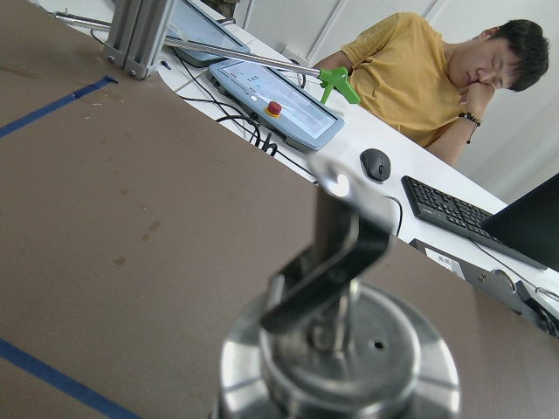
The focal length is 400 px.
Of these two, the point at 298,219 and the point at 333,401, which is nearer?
the point at 333,401

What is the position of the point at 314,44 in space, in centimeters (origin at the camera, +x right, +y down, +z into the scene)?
(19.6, -95.6, 236.3)

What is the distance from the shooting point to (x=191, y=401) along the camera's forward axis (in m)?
0.312

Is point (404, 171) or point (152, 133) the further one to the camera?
point (404, 171)

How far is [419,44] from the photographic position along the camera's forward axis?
134.1 centimetres

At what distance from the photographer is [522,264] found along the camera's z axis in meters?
1.024

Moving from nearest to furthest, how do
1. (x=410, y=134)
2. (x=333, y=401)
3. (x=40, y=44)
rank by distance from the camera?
(x=333, y=401) → (x=40, y=44) → (x=410, y=134)

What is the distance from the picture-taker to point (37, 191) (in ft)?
1.212

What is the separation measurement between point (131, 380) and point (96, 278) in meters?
0.091

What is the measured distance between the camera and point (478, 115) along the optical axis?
1.287 m

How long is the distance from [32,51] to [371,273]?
1.670 ft

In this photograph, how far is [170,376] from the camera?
1.037 ft

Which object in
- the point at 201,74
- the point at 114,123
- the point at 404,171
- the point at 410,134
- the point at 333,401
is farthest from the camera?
the point at 410,134

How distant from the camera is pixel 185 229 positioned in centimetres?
42.6

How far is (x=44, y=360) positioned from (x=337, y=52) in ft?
4.550

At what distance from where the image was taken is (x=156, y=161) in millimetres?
473

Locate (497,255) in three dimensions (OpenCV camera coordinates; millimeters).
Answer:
(532, 116, 989)

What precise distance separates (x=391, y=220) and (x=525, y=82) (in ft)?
4.531

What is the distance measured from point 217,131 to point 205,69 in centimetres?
38.9

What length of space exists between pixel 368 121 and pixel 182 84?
57.8 centimetres

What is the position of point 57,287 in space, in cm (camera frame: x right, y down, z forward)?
(-17.7, 6.3, 31.9)

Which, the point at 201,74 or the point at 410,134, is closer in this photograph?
the point at 201,74

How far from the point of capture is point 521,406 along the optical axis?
499 mm
